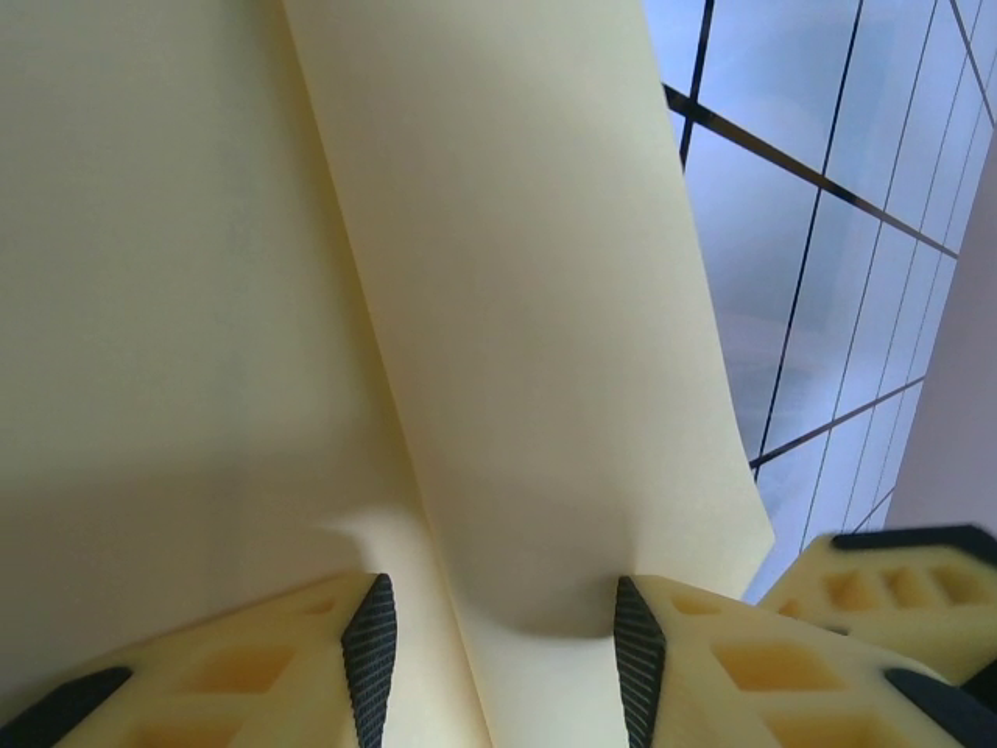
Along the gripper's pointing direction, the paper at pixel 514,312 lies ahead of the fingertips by 16 millimeters.
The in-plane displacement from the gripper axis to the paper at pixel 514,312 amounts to 1 millimeter to the right and 41 millimeters up.
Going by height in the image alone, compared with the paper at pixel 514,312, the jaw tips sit lower.
